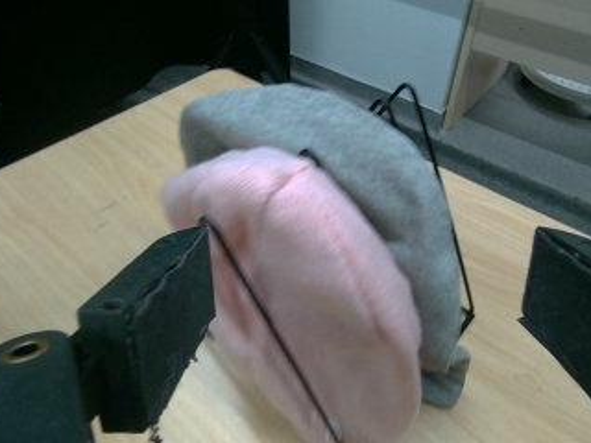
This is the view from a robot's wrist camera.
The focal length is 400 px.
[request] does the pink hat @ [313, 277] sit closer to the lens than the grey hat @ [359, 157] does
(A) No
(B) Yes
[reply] (B) Yes
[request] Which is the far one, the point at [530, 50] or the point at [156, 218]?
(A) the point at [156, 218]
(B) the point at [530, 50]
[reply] (B) the point at [530, 50]
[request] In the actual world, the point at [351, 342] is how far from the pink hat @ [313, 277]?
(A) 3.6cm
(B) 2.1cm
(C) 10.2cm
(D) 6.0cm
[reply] (A) 3.6cm
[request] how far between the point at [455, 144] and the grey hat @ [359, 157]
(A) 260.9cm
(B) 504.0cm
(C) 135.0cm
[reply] (C) 135.0cm
